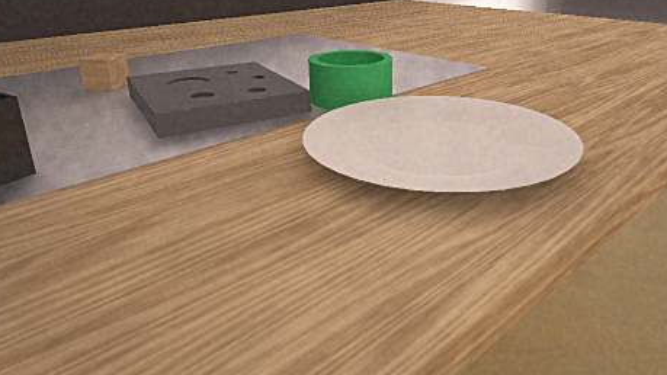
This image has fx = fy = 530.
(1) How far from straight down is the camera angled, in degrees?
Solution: 65
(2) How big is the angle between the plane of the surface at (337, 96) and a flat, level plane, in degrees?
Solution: 90
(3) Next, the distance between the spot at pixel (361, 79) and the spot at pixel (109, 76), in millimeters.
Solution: 319
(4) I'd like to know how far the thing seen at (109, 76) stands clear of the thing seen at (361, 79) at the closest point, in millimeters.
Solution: 249
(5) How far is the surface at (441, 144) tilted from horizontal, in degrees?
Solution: 0
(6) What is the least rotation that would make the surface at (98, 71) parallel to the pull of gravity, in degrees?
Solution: 0
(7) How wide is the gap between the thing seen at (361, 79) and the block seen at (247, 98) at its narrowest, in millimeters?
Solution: 13
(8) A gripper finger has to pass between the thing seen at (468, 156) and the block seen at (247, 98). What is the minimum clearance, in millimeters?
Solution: 43
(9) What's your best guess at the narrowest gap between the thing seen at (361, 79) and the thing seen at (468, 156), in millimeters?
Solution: 7
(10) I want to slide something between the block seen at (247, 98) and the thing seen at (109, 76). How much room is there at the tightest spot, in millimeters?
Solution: 39
